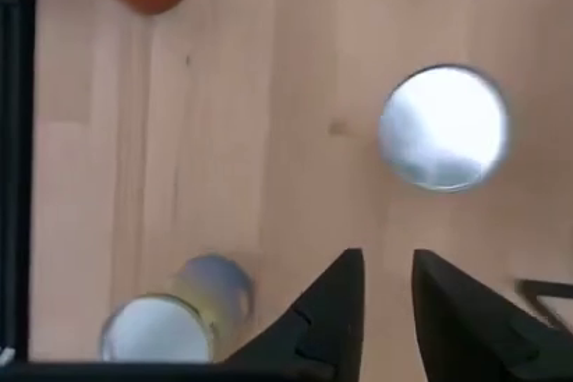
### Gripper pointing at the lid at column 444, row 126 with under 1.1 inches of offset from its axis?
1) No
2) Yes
1

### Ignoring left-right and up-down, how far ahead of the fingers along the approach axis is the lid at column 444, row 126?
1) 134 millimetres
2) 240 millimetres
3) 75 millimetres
1

